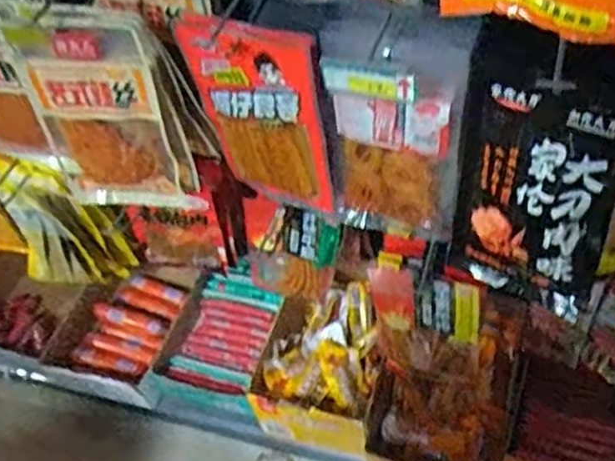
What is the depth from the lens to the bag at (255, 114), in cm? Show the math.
Edge pixels: (183, 15), (333, 213)
True span across the line of sight ~ 28.7 cm
Apparent span = sqrt((333 - 183)**2 + (213 - 15)**2) = 248 px
Focal length ~ 670 px
Distance = focal length * true span / apparent span = 670 * 28.7 / 248 = 77.5 cm
